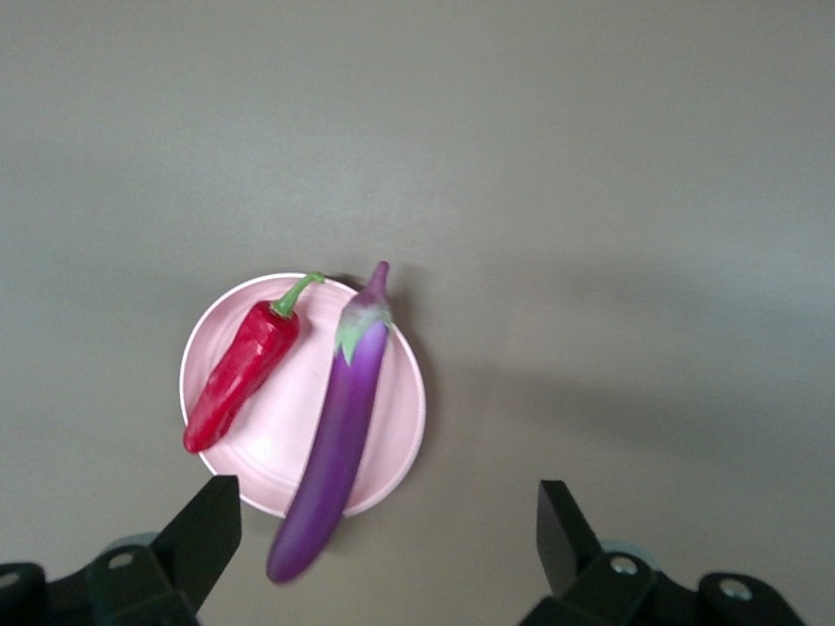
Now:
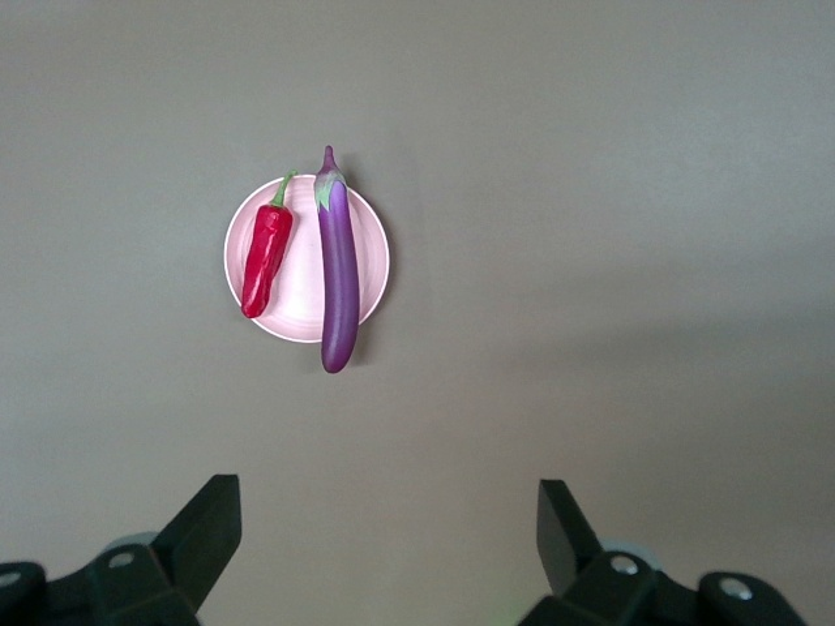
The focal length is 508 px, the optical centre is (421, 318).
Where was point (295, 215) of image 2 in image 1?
[306, 326]
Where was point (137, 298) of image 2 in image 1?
[61, 348]
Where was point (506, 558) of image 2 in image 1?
out of view
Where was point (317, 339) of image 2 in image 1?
[276, 511]
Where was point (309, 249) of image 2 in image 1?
[310, 379]
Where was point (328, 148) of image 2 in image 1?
[383, 264]
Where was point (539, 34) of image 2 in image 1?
[772, 194]
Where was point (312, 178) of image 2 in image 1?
[346, 292]
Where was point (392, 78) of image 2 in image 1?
[517, 180]
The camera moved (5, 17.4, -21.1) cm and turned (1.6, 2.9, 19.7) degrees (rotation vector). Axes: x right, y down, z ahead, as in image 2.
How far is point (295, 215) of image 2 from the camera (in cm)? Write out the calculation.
Match in image 1: (306, 326)
Lens distortion: small
With the camera's turn undone = (306, 326) rotated by (-1.6, -2.9, -19.7) degrees = (291, 383)
Disparity in y = 383 - 215 = 168 px
Pixels from centre = 383 - 318 = 65 px
Depth = (focal length * move down - pixels from centre * move ahead) / disparity = (508 * 17.4 - 65 * (-21.1)) / 168 = (8839.2 - (-1371.5)) / 168 = 10210.7 / 168 = 60.8 cm
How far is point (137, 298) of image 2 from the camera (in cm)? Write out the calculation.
Match in image 1: (61, 348)
Lens distortion: small
With the camera's turn undone = (61, 348) rotated by (-1.6, -2.9, -19.7) degrees = (55, 493)
Disparity in y = 493 - 298 = 195 px
Pixels from centre = 493 - 318 = 175 px
Depth = (focal length * move down - pixels from centre * move ahead) / disparity = (508 * 17.4 - 175 * (-21.1)) / 195 = (8839.2 - (-3692.5)) / 195 = 12531.7 / 195 = 64.3 cm
